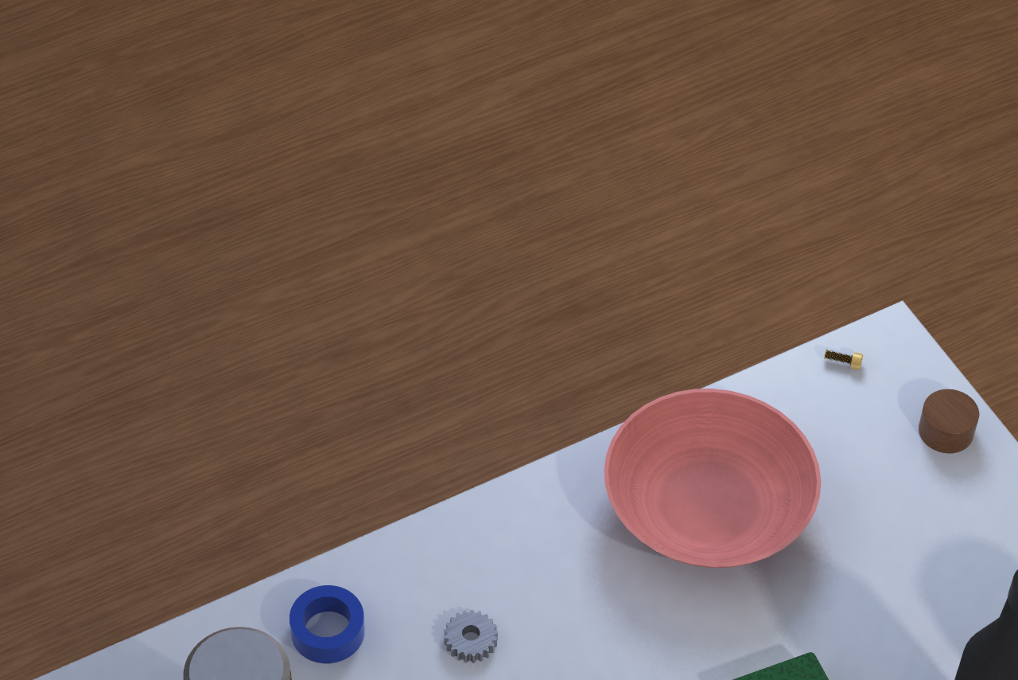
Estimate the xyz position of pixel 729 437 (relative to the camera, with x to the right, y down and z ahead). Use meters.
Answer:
(0.158, 0.070, 1.779)

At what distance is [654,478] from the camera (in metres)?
1.765

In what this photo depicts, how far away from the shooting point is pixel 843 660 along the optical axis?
5.515 feet

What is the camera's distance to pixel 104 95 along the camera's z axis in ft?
9.285

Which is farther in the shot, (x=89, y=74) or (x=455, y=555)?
(x=89, y=74)

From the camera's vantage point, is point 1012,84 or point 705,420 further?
point 1012,84

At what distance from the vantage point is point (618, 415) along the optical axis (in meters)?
2.561

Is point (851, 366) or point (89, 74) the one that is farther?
point (89, 74)

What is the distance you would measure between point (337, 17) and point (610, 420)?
65.6 cm

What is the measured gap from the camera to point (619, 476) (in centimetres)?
174.2

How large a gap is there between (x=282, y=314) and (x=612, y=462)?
958mm

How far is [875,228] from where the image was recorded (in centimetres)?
272.2

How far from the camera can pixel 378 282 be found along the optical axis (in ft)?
8.747

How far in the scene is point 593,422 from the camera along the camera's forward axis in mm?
2555

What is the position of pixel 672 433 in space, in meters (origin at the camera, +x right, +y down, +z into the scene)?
(0.117, 0.067, 1.777)

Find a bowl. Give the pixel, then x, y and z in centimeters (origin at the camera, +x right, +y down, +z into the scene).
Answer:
(712, 478), at (14.4, 9.8, 176.7)

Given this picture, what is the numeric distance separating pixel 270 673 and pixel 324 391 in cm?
105.8

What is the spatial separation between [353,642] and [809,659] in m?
0.304

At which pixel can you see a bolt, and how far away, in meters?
(845, 358), 1.829 meters
